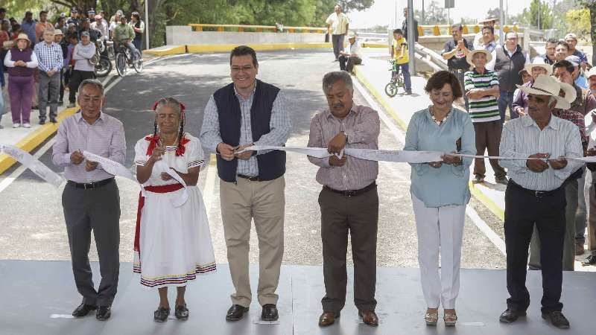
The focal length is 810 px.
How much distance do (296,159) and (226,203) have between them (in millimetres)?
7267

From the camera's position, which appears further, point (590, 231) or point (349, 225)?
point (590, 231)

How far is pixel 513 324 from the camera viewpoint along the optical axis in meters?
6.31

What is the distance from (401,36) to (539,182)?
50.4ft

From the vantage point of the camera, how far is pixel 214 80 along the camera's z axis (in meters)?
24.0

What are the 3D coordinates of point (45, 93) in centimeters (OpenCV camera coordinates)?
(-500, -147, 1602)

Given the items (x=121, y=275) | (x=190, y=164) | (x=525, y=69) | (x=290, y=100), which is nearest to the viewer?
(x=190, y=164)

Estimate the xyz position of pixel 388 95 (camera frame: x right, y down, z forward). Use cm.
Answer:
(224, -178, 1997)

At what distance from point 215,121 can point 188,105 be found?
43.1 feet

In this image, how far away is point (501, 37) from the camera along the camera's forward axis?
20.2 m

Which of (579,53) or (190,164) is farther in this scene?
(579,53)

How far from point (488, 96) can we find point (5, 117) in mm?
10760

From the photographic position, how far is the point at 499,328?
6.25 m

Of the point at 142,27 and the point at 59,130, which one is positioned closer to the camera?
the point at 59,130

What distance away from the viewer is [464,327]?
627cm

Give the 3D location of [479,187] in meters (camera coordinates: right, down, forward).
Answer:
(2.57, 0.28, 11.46)

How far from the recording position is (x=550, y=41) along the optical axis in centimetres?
1303

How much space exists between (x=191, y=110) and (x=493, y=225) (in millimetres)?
10079

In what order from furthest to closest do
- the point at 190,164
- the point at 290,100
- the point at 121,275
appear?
1. the point at 290,100
2. the point at 121,275
3. the point at 190,164

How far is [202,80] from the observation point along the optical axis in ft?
78.7

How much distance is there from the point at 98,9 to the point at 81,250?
154 feet

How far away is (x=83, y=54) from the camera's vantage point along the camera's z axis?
17562 mm

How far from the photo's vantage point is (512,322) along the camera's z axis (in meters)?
6.34
